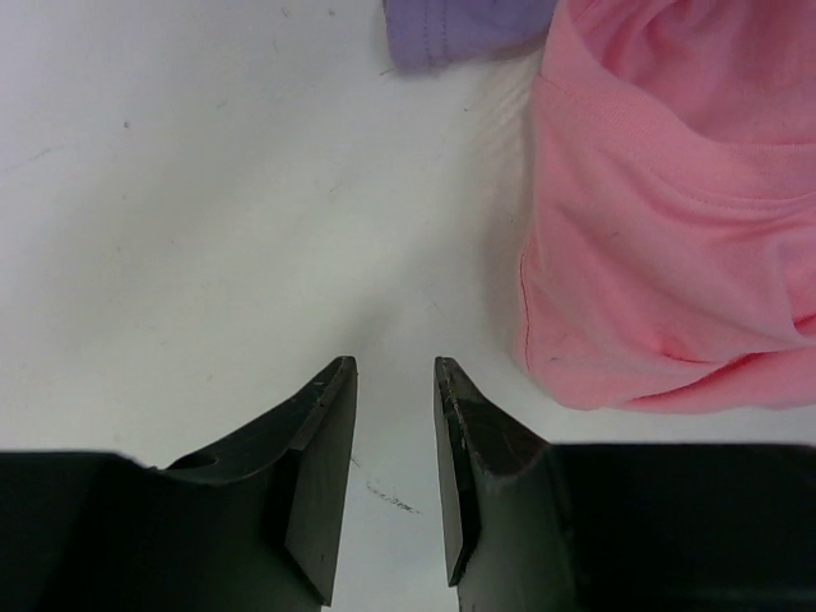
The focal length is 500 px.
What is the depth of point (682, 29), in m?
0.159
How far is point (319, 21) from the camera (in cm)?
18.5
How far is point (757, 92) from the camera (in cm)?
14.5
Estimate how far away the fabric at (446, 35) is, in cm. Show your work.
Real size ≈ 5.1 cm
Endpoints: (388, 35), (538, 35)
Apparent size = 538 - 388 = 150 px
Depth = focal length * real size / apparent size = 500 * 5.1 / 150 = 17.0 cm
